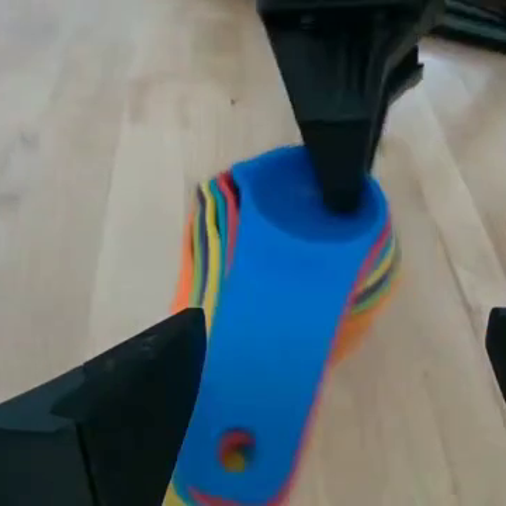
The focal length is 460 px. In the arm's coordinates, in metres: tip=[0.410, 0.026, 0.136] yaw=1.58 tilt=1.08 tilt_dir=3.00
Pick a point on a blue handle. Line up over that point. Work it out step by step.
Blue handle: pixel (271, 367)
Where the gripper would land: (331, 358)
Gap right in the image: about -0.015 m
Gap up in the image: about -0.003 m
Image right, in the arm's axes = (cos(yaw), sin(yaw)) = (cos(1.58), sin(1.58)) = (-0.009, 1.000)
Image up, in the arm's axes = (-sin(yaw), cos(yaw)) = (-1.000, -0.009)
Move = gap right * image right + gap up * image up = -0.015 * (-0.009, 1.000) + (-0.003) * (-1.000, -0.009) = (0.003, -0.015) m
Goal = tip + move = (0.410, 0.026) + (0.003, -0.015) = (0.413, 0.011) m
Distance to move = sqrt(0.003^2 + (-0.015)^2) = 0.015 m
Already lined up (within 0.02 m)? 0.015 < 0.02, so yes
